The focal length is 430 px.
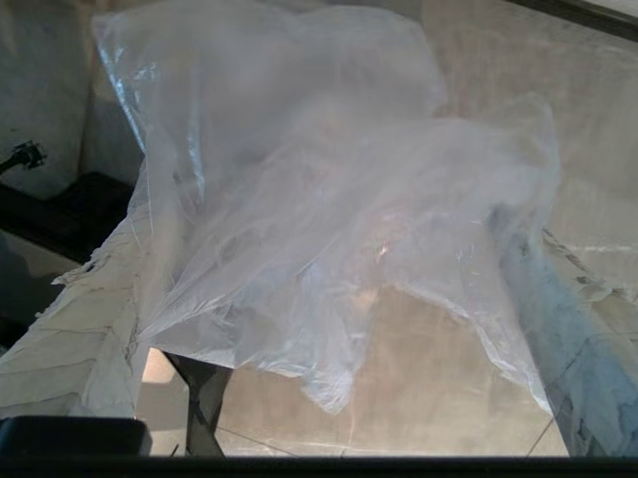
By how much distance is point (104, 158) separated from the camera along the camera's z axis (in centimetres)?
62.6

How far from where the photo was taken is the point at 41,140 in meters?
0.62

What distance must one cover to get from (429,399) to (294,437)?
25.5 centimetres

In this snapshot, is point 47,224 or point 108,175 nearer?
point 47,224

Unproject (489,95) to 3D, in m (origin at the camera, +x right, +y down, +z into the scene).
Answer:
(0.218, -0.185, 0.563)

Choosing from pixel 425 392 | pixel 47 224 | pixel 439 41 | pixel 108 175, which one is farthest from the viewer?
pixel 425 392

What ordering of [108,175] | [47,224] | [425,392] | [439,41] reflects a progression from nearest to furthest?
[47,224] < [439,41] < [108,175] < [425,392]

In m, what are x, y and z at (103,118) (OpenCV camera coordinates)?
(-0.311, -0.174, 0.606)

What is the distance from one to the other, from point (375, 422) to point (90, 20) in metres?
0.76

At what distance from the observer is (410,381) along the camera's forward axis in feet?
2.39

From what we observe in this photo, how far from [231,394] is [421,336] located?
1.157 ft

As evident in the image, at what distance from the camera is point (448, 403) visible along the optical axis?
2.401ft

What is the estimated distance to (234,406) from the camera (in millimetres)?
780

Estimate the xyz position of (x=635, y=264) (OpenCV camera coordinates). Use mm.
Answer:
(436, 35, 610)

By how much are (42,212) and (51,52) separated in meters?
0.29

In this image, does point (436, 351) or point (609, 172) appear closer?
point (609, 172)

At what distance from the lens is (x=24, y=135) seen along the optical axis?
0.62 m

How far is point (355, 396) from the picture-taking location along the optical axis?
0.74m

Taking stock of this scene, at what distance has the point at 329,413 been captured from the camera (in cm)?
76.0

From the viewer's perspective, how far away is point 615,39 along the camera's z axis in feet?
1.70

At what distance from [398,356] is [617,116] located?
453 mm

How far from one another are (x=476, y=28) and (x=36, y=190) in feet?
2.19

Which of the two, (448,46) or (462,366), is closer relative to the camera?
(448,46)
